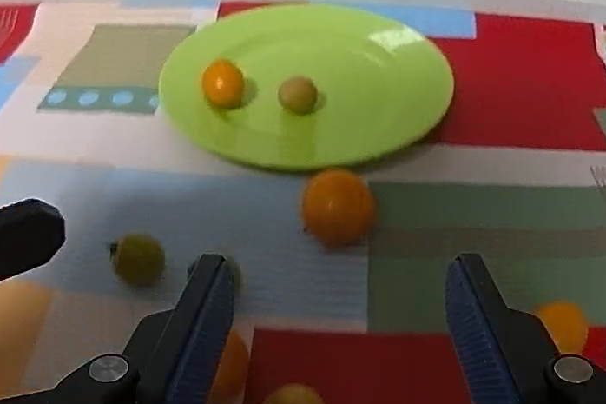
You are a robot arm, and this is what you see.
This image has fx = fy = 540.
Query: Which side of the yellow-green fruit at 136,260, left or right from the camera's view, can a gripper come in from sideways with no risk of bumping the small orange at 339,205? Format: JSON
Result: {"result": "left"}
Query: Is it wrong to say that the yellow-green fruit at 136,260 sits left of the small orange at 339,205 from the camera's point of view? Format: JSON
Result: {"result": "no"}
